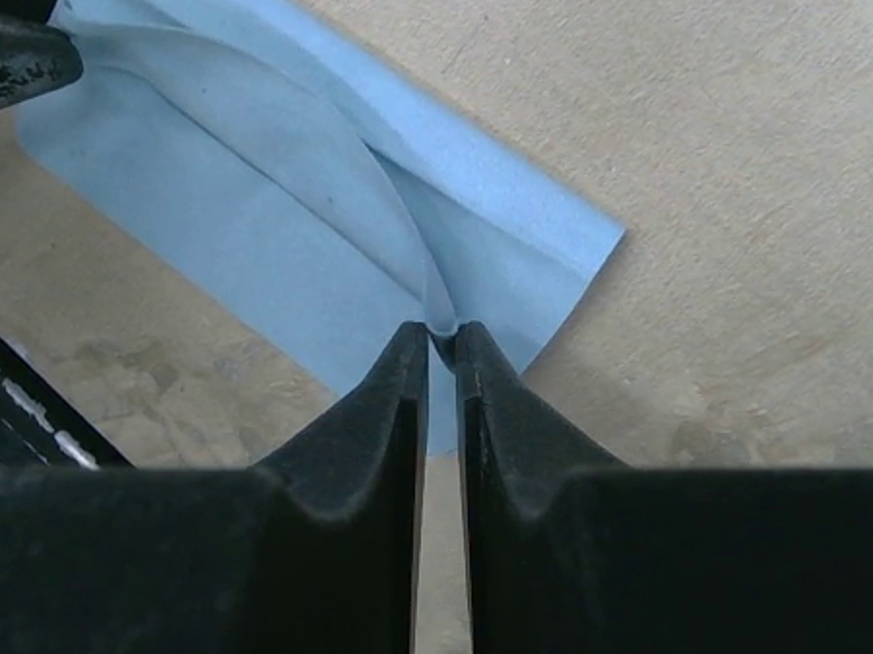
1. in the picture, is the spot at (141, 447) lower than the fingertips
yes
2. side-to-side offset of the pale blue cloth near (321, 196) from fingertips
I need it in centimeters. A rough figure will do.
left: 3
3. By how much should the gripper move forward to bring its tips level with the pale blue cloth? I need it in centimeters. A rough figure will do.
4
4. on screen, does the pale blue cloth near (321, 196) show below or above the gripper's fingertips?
above
